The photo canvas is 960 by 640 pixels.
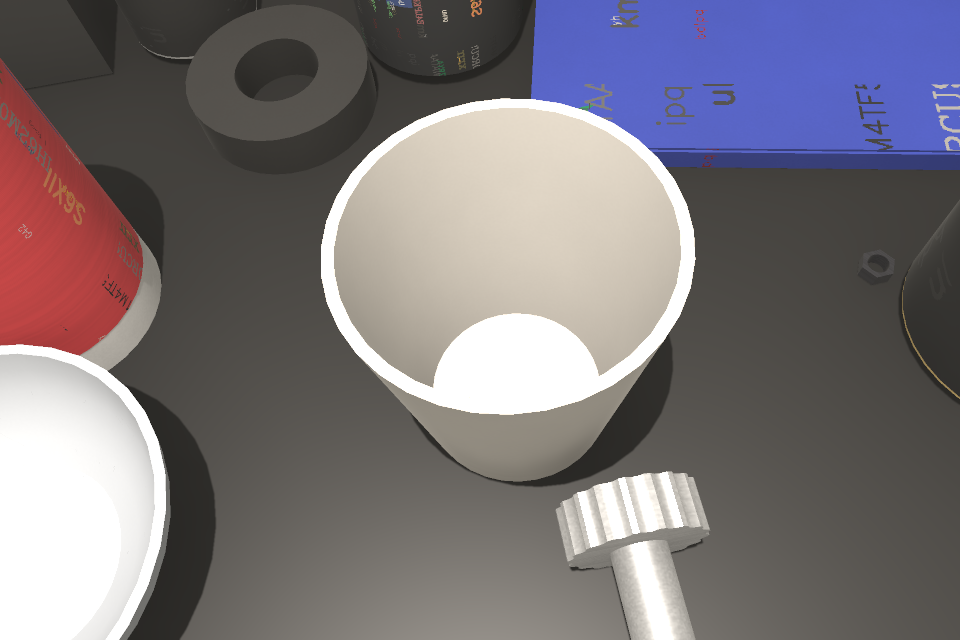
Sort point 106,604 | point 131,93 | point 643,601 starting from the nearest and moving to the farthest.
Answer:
point 643,601 < point 106,604 < point 131,93

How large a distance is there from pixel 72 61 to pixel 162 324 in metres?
0.129

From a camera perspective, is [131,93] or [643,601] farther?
[131,93]

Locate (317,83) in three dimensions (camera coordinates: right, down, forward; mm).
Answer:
(-60, -88, 302)

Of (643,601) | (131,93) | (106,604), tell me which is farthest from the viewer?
(131,93)

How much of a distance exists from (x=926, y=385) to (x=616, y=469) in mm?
100

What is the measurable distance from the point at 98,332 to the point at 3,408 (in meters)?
0.035

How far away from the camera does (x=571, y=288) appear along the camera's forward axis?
0.248m

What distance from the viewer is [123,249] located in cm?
26.1

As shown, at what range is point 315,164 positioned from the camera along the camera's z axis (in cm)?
30.7

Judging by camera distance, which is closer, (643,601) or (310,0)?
(643,601)

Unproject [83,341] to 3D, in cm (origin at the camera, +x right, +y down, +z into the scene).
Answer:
(-12.5, 0.7, 25.6)

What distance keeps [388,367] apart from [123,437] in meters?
0.117

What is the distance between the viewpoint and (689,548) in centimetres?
23.3

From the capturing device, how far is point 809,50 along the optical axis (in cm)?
30.6

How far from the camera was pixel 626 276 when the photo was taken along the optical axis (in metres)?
0.219

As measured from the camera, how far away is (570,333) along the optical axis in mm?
264

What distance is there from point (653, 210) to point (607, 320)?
52 millimetres

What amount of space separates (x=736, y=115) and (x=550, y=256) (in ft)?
0.342

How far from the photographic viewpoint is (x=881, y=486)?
0.238 metres

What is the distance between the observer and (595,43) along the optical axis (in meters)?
0.315

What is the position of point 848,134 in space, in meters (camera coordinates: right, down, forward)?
(0.129, -0.065, 0.287)
